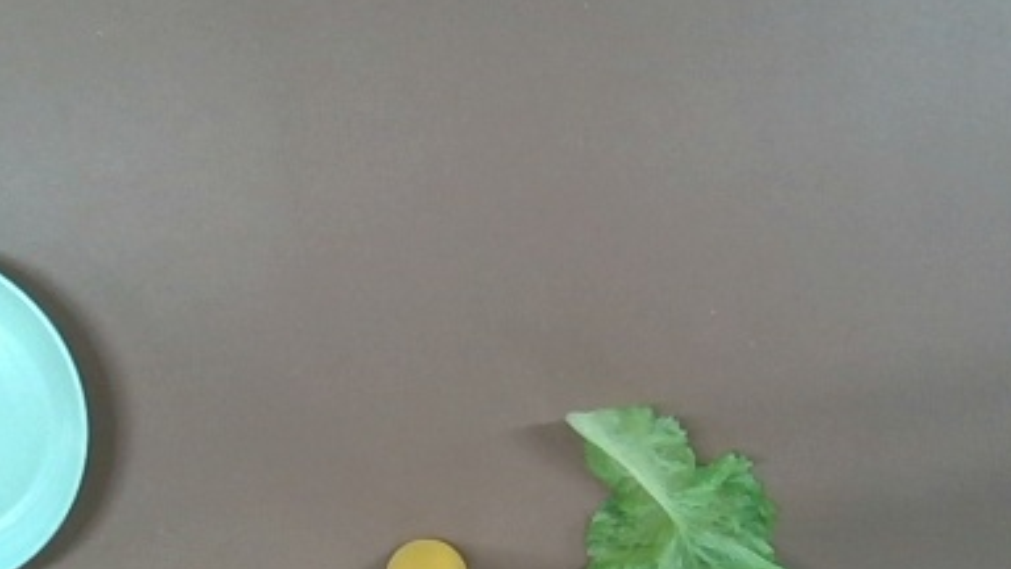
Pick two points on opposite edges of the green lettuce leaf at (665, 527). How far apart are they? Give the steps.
Real size ~ 10.9 cm
Edge pixels: (586, 537), (774, 515)
Size in the image = sqrt((774 - 586)**2 + (537 - 515)**2) = 189 px
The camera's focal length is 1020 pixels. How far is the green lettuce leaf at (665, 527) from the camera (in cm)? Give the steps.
Depth = focal length * real size / size in the image = 1020 * 10.9 / 189 = 58.8 cm
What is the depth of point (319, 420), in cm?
58.1
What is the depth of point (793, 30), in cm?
55.0
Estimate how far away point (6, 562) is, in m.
0.568
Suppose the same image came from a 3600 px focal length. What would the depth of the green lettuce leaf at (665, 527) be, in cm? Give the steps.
Depth = focal length * real size / size in the image = 3600 * 10.9 / 189 = 207.6 cm
